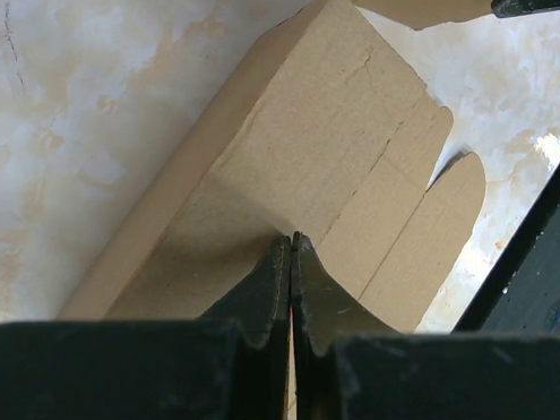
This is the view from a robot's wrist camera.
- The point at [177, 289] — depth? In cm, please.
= 14
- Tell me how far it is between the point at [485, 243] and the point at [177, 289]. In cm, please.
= 24
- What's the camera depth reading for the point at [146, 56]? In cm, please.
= 21
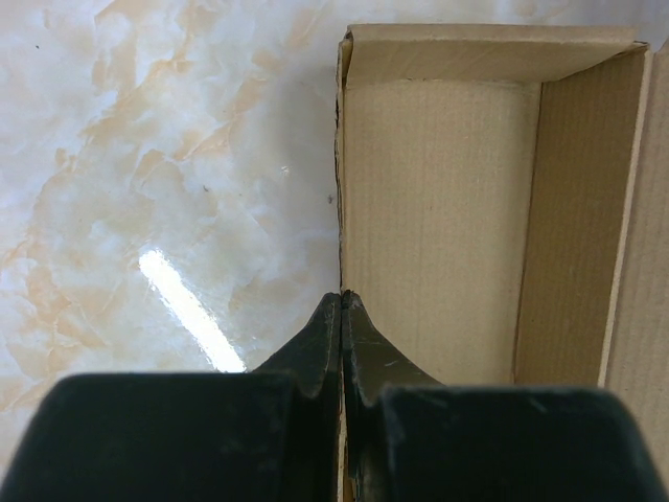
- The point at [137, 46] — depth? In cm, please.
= 16
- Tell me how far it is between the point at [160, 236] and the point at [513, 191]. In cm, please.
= 16
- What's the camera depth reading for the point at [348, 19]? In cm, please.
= 16
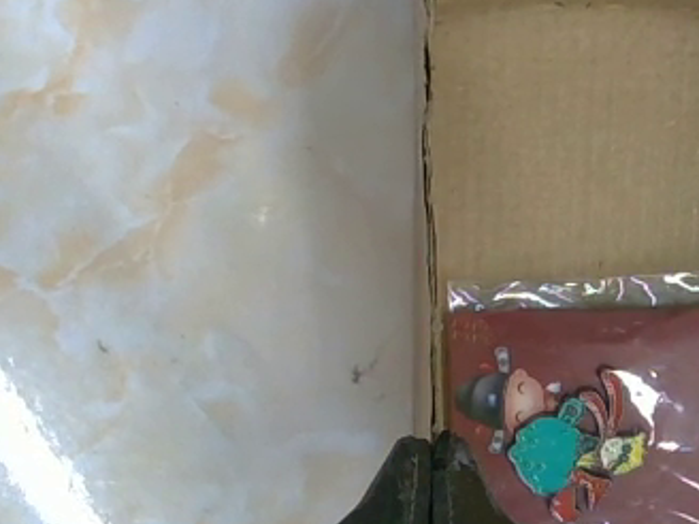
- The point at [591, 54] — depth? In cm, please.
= 17
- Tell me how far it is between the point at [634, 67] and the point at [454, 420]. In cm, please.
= 8
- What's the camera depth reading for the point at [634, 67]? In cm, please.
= 17
